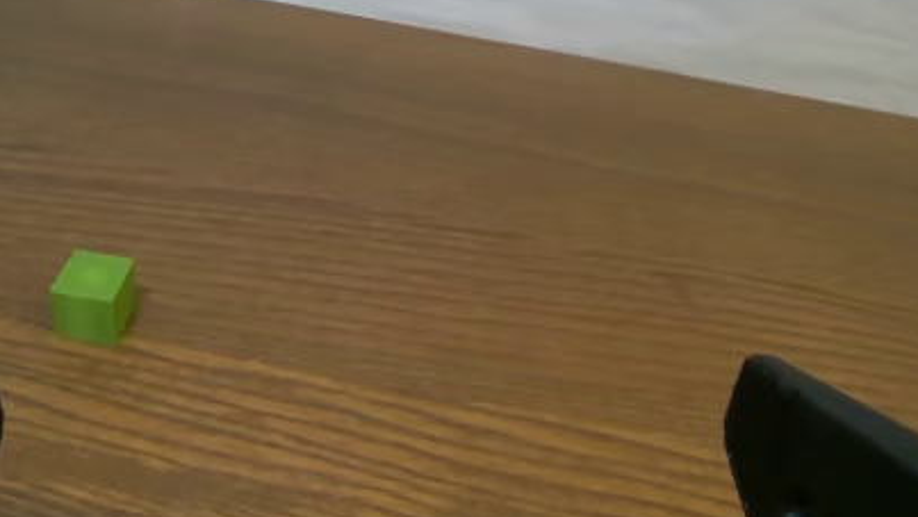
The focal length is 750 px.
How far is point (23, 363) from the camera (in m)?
0.30
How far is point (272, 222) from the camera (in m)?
0.40
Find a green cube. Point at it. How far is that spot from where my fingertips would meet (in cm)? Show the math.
Where the fingertips would meet: at (361, 394), depth ≈ 9.9 cm
Green cube: at (92, 290), depth ≈ 30.6 cm
Ahead = object depth − fingertip depth = 30.6 − 9.9 = 20.7 cm
Right of the fingertips ≈ -11.0 cm
Down from the fingertips ≈ 2.1 cm
Straight-line distance = √(ahead² + right² + down²) = √(20.7² + (-11.0)² + 2.1²) = 23.5 cm
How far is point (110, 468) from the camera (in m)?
0.27
